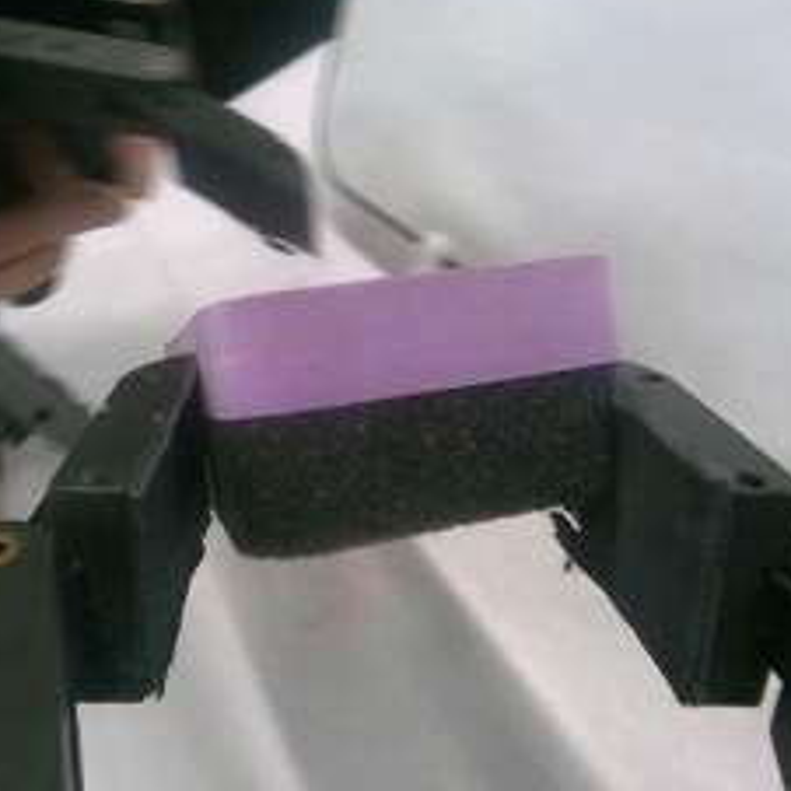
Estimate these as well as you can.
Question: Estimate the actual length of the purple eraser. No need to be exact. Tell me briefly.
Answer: I'd put the purple eraser at 5 centimeters.

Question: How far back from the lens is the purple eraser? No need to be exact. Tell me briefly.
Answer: That's 8 centimeters.

